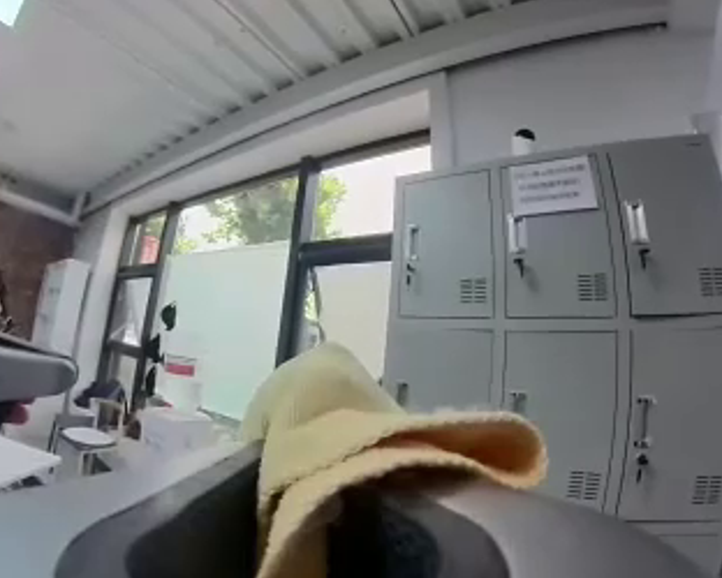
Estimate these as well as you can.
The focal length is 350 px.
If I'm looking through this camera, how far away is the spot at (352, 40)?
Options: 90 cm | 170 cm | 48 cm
170 cm
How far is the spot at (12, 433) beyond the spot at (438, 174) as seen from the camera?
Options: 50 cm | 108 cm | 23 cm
108 cm
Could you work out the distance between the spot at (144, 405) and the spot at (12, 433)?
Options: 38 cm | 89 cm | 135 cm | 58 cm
135 cm
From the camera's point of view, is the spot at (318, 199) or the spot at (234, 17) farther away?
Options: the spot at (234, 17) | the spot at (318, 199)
the spot at (318, 199)
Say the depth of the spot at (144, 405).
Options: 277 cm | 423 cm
277 cm
